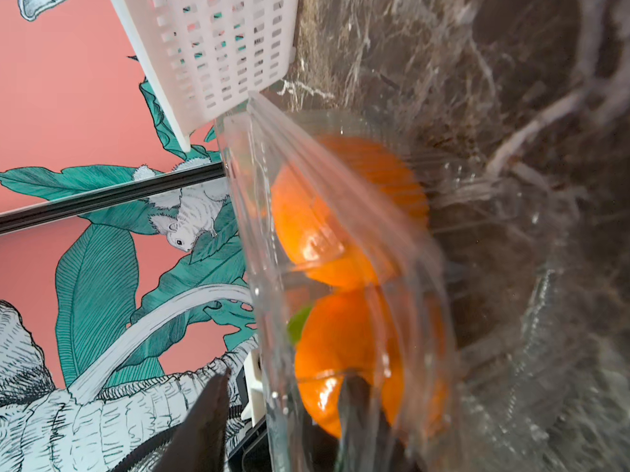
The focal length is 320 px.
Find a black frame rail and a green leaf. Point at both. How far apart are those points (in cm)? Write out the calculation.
Black frame rail: pixel (36, 215), depth ≈ 80.2 cm
Green leaf: pixel (96, 269), depth ≈ 78.3 cm
Offset in the image plane ≈ 20.4 cm
Depth offset = 80.2 - 78.3 = 1.9 cm
Straight-line distance = √(offset in the image plane² + depth offset²) = √(20.4² + 1.9²) = 20.5 cm
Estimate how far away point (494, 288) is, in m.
0.112
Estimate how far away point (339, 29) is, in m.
0.181
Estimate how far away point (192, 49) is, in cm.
19.0
